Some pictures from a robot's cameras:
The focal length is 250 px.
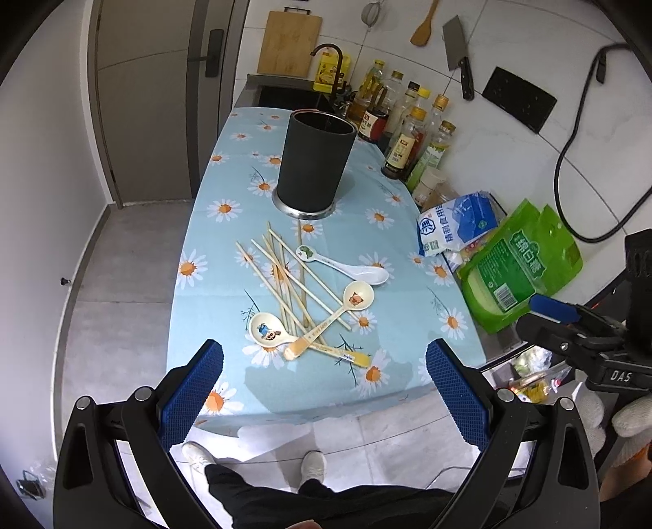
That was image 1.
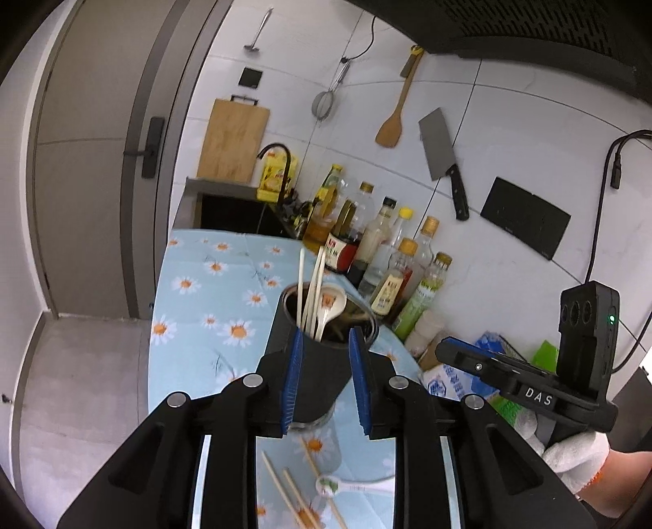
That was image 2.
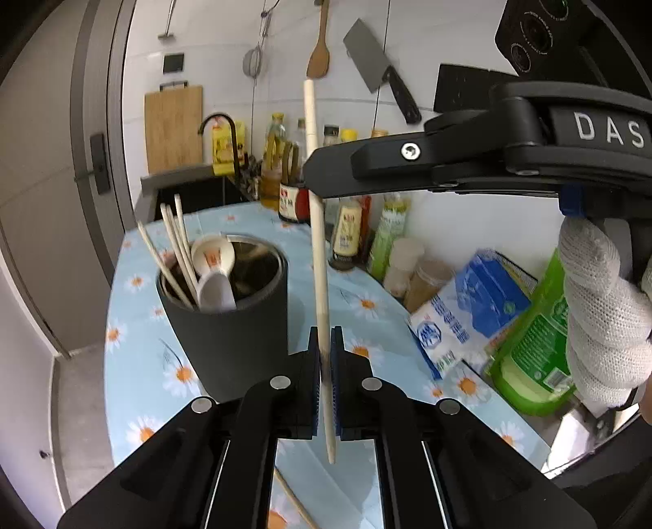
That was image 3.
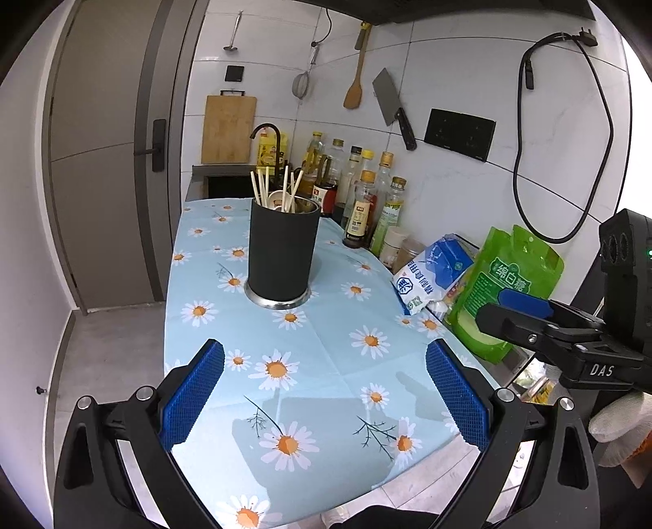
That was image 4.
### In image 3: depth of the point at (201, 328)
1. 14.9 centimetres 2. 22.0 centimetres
1. 14.9 centimetres

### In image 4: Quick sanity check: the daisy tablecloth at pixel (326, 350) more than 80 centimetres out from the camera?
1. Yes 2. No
2. No

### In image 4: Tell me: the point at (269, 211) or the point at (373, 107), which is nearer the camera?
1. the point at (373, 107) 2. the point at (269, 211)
2. the point at (269, 211)

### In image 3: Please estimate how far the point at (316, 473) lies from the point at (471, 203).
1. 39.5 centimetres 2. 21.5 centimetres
1. 39.5 centimetres

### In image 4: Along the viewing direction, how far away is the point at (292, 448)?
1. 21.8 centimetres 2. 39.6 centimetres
1. 21.8 centimetres

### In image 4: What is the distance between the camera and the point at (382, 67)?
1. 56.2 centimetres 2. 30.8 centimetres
1. 56.2 centimetres

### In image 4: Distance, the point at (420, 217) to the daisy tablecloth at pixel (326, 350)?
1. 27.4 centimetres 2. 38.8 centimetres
2. 38.8 centimetres

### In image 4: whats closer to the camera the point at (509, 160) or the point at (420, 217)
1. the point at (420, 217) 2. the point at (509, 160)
2. the point at (509, 160)

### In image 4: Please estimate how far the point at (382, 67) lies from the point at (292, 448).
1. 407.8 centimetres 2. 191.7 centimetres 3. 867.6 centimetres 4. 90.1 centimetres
4. 90.1 centimetres

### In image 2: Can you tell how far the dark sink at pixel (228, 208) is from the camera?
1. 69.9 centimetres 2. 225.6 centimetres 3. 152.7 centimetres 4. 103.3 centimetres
4. 103.3 centimetres

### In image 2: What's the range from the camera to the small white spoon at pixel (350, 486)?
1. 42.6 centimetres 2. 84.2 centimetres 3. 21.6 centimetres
3. 21.6 centimetres

